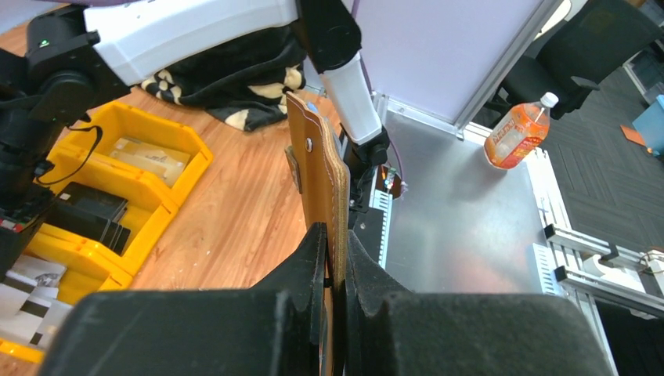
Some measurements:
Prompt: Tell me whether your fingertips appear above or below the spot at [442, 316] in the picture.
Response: above

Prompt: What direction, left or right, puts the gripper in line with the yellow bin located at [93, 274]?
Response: left

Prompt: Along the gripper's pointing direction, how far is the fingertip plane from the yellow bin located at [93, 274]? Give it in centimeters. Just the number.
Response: 11.0

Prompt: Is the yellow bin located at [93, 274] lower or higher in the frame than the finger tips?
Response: lower

